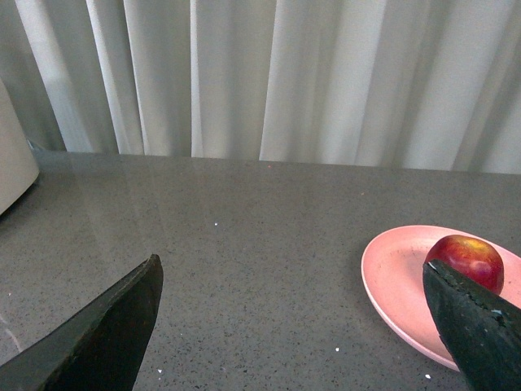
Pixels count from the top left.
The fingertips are 237 millimeters off the work surface.
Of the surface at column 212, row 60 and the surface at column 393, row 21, the surface at column 212, row 60 is lower.
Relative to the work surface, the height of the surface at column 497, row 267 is 63 millimeters.
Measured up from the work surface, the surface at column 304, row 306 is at 0 millimeters.
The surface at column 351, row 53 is 230 millimeters above the work surface.
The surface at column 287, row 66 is 208 millimeters above the work surface.
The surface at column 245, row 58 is 218 millimeters above the work surface.
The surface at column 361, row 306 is 0 millimeters above the work surface.
